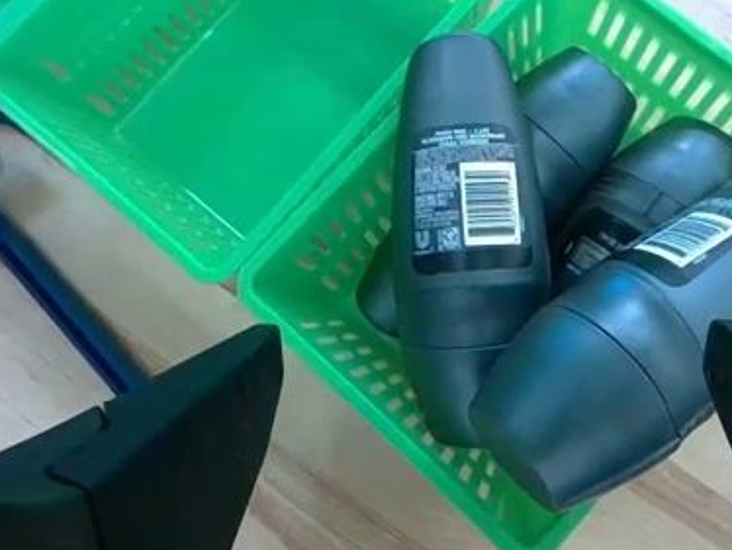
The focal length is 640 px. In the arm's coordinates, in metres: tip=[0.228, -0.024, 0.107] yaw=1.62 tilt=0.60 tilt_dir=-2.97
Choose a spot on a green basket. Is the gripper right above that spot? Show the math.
Green basket: at (580, 6)
Spot straight below the gripper: (511, 370)
Offset right in the picture ≈ 0.025 m
Offset up in the picture ≈ 0.121 m
Picture right, in the arm's axes = (cos(yaw), sin(yaw)) = (cos(1.62), sin(1.62)) = (-0.049, 0.999)
Picture up, in the arm's axes = (-sin(yaw), cos(yaw)) = (-0.999, -0.049)
Move = offset right × picture right + offset up × picture up = 0.025 × (-0.049, 0.999) + 0.121 × (-0.999, -0.049) = (-0.122, 0.019) m
Goal = tip + move = (0.228, -0.024) + (-0.122, 0.019) = (0.106, -0.005) m
Distance to move = √((-0.122)² + 0.019²) = 0.123 m
Lined up (within 0.02 m)? 0.123 ≥ 0.02, so no
